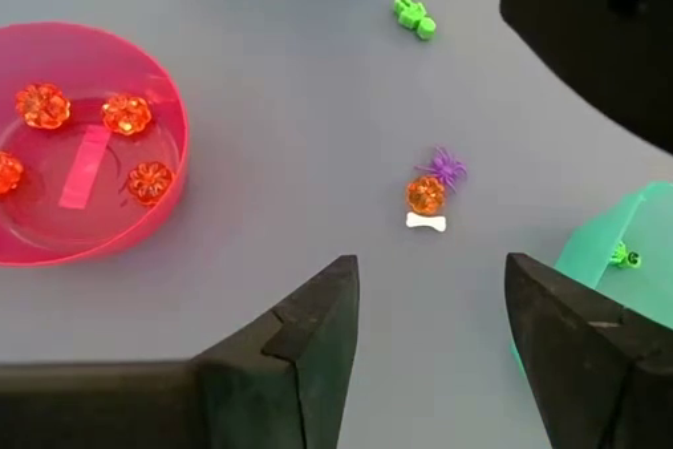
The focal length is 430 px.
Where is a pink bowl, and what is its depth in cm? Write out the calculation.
Pixel: (27, 231)
Endpoints: (77, 25), (77, 259)
Span in pixels = 259 - 25 = 234 px
Real span ~ 12.0 cm
Depth = focal length * real span / span in pixels = 430 * 12.0 / 234 = 22.1 cm
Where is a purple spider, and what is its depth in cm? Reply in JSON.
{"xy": [446, 169], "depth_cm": 28.1}
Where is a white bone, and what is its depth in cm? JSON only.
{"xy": [416, 221], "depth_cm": 26.4}
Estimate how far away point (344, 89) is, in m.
0.285
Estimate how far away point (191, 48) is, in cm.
27.1
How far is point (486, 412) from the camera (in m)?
0.245
